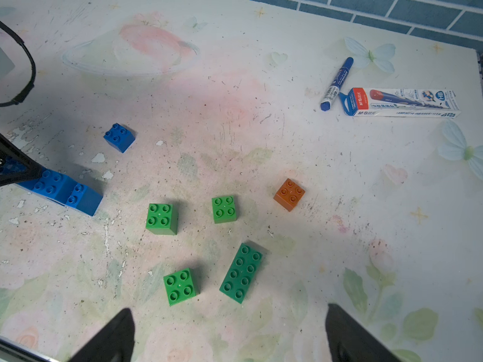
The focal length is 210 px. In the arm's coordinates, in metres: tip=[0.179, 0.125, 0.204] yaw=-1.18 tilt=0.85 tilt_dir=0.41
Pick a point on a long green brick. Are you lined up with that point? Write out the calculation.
Long green brick: at (241, 273)
Going straight down, the gripper lands at: (227, 295)
Offset right in the picture ≈ 0.017 m
Offset up in the picture ≈ 0.025 m
Picture right, in the arm's axes = (cos(yaw), sin(yaw)) = (cos(-1.18), sin(-1.18)) = (0.381, -0.925)
Picture up, in the arm's axes = (-sin(yaw), cos(yaw)) = (0.925, 0.381)
Move = offset right × picture right + offset up × picture up = 0.017 × (0.381, -0.925) + 0.025 × (0.925, 0.381) = (0.030, -0.006) m
Goal = tip + move = (0.179, 0.125) + (0.030, -0.006) = (0.209, 0.119) m
Distance to move = √(0.030² + (-0.006)²) = 0.031 m
Lined up (within 0.02 m)? 0.031 ≥ 0.02, so no
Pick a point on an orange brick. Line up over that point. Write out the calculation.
Orange brick: at (290, 193)
Going straight down, the gripper lands at: (227, 295)
Offset right in the picture ≈ 0.089 m
Offset up in the picture ≈ 0.126 m
Picture right, in the arm's axes = (cos(yaw), sin(yaw)) = (cos(-1.18), sin(-1.18)) = (0.381, -0.925)
Picture up, in the arm's axes = (-sin(yaw), cos(yaw)) = (0.925, 0.381)
Move = offset right × picture right + offset up × picture up = 0.089 × (0.381, -0.925) + 0.126 × (0.925, 0.381) = (0.150, -0.034) m
Goal = tip + move = (0.179, 0.125) + (0.150, -0.034) = (0.329, 0.091) m
Distance to move = √(0.150² + (-0.034)²) = 0.154 m
Lined up already (within 0.02 m)? 0.154 ≥ 0.02, so no
